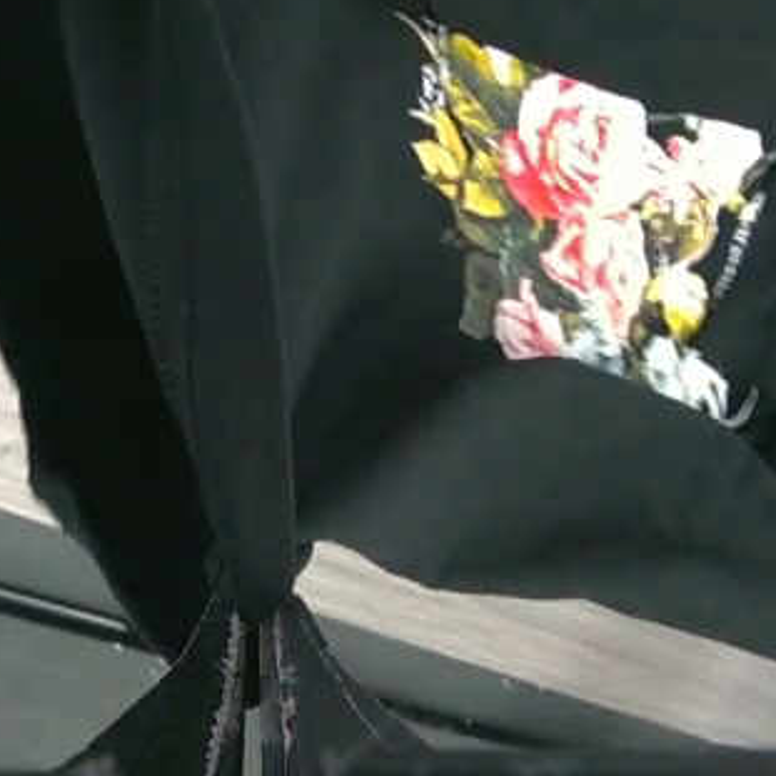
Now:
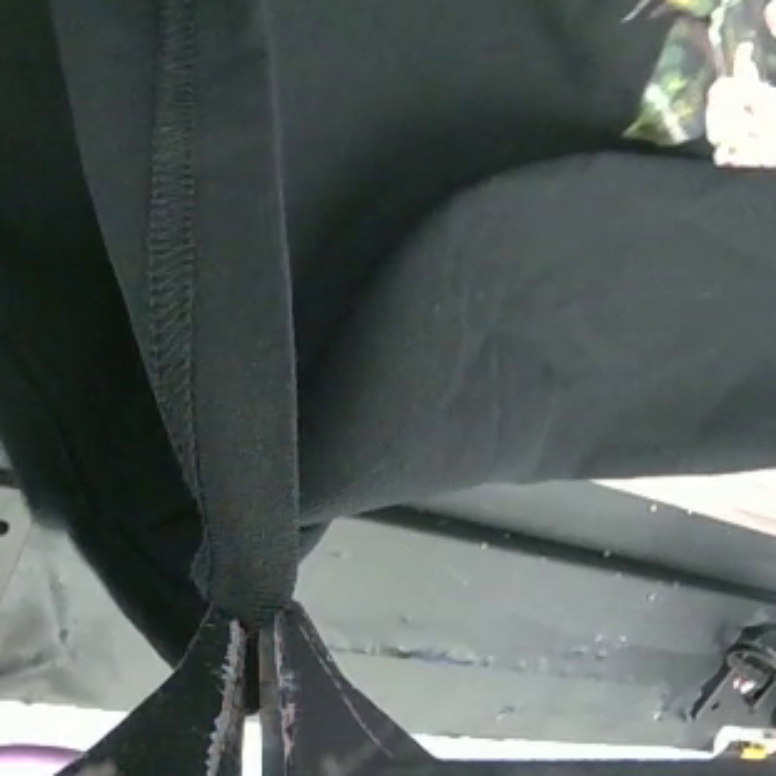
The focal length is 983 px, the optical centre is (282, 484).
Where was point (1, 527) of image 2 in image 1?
out of view
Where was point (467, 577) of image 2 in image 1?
hidden
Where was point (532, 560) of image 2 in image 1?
hidden
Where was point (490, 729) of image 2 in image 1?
out of view
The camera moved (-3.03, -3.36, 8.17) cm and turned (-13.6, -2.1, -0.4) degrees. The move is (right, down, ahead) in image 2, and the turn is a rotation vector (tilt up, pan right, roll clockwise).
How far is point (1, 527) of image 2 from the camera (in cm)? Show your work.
Same point in image 1: out of view, so can't triangulate
Depth ≈ 30.9 cm
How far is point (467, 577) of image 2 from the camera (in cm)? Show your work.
Same point in image 1: hidden, so can't triangulate
Depth ≈ 41.3 cm
